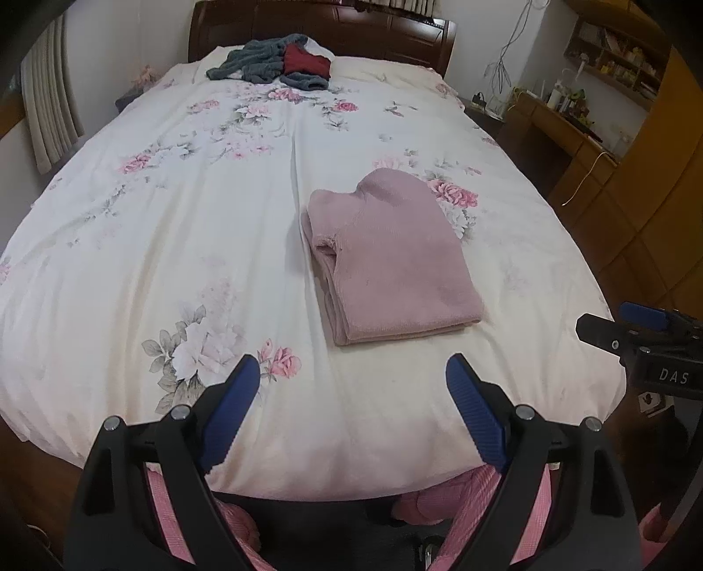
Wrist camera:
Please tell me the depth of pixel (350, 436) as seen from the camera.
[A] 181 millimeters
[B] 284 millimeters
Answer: [B] 284 millimeters
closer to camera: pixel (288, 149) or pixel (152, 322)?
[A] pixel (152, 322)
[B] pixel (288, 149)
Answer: [A] pixel (152, 322)
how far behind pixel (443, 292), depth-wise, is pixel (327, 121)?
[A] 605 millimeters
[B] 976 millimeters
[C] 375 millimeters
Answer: [C] 375 millimeters
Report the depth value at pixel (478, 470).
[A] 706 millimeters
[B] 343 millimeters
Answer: [B] 343 millimeters
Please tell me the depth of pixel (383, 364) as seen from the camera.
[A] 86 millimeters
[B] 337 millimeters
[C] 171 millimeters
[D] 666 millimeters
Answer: [B] 337 millimeters
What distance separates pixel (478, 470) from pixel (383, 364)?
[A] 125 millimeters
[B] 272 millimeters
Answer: [B] 272 millimeters
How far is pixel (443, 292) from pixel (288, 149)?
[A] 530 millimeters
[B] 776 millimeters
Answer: [A] 530 millimeters
